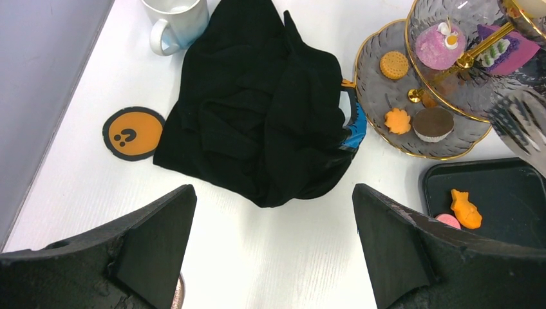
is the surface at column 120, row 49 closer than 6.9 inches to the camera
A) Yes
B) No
B
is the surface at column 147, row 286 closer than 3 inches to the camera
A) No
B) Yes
A
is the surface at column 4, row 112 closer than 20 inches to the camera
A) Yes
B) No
A
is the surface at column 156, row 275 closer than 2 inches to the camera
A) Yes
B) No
B
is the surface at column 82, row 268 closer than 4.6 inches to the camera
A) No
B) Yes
B
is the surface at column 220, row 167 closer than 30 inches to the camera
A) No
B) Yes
B
